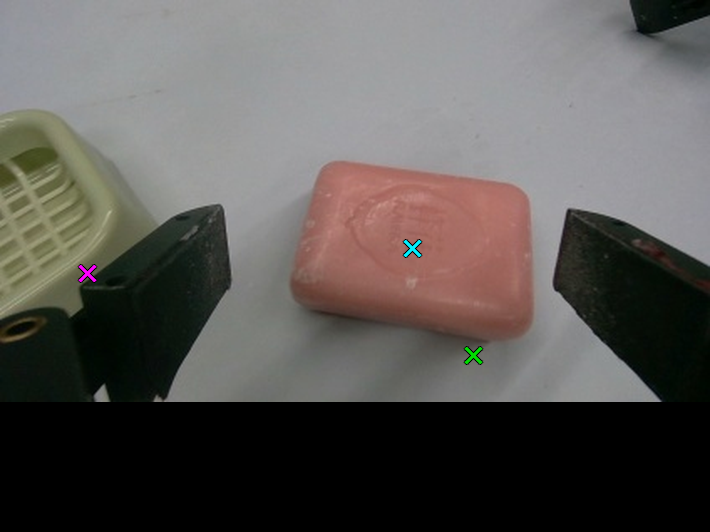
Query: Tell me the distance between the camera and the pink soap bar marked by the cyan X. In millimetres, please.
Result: 115 millimetres.
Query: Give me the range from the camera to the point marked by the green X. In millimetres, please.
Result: 125 millimetres.
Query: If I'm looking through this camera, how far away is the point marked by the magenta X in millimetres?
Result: 115 millimetres.
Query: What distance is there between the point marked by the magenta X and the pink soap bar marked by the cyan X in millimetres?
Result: 104 millimetres.
